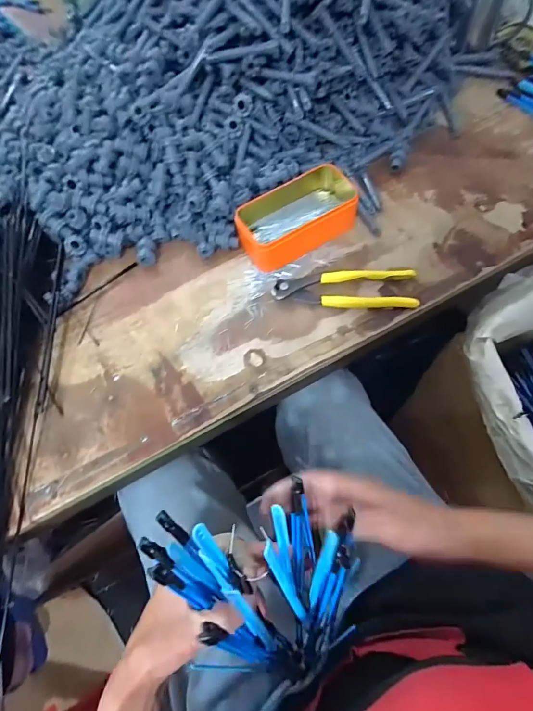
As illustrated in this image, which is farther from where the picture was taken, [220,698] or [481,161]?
[481,161]

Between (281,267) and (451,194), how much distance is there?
245mm

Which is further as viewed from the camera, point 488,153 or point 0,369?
point 488,153

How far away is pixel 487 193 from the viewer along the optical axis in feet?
1.593

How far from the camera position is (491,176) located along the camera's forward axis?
49.3 centimetres

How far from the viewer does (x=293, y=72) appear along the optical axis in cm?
47.2

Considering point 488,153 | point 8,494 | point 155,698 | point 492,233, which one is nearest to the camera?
point 155,698

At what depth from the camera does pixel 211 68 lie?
0.470 metres

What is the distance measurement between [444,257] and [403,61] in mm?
276

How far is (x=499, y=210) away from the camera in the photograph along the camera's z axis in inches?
18.42

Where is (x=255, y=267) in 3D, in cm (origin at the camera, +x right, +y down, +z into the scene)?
(-1.4, -11.3, 48.3)

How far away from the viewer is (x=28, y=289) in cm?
45.3

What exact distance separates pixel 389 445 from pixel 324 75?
46.6 centimetres

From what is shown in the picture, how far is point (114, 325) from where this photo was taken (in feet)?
1.518

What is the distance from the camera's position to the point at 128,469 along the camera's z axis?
0.396 m

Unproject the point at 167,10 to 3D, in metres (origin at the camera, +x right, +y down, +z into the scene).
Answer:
(-0.127, -0.443, 0.482)

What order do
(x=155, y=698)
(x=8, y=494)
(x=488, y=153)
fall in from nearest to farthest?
(x=155, y=698) → (x=8, y=494) → (x=488, y=153)

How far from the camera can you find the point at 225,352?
1.432 feet

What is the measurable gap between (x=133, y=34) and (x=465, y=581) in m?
0.788

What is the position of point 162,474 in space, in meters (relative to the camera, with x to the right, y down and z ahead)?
(-0.124, 0.142, 0.450)

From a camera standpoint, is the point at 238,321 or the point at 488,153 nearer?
the point at 238,321

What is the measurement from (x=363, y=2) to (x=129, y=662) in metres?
0.693

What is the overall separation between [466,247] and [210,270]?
12.49 inches
